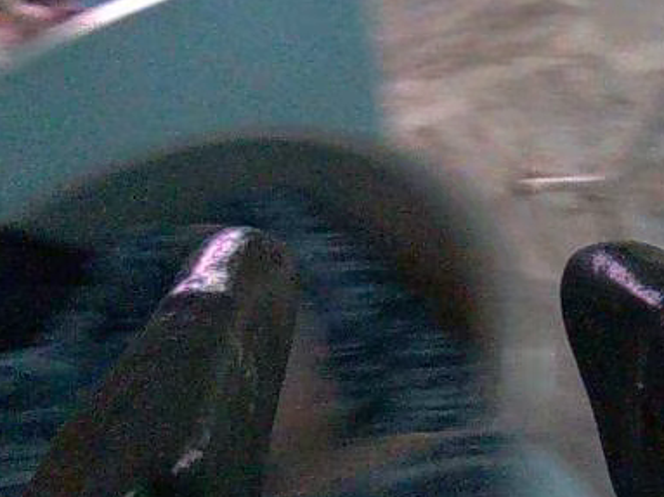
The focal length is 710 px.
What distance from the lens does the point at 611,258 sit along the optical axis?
0.290ft

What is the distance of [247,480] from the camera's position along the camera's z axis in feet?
0.247

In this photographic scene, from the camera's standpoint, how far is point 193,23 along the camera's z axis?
44.3 cm

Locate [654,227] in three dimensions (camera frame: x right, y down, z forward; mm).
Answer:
(496, -31, 1039)

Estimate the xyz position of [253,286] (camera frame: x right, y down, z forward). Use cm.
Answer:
(-0.9, 0.5, 8.5)

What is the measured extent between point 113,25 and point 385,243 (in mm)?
212

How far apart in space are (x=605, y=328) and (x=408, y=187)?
0.266m

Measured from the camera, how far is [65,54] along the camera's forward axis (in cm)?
41.8

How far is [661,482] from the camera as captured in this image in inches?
2.81

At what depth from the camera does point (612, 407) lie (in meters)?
0.086

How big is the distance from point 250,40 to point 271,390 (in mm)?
406

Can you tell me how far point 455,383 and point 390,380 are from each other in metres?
0.028

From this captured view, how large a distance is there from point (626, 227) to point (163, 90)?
0.828 metres

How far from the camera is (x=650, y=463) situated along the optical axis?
2.90 inches

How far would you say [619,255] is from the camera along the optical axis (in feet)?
0.289

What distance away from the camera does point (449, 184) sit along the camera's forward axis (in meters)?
0.329

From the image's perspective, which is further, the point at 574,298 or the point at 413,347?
the point at 413,347

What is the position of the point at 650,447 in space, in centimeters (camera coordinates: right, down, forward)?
(3.4, 2.2, 7.4)

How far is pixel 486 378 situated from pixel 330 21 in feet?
1.026
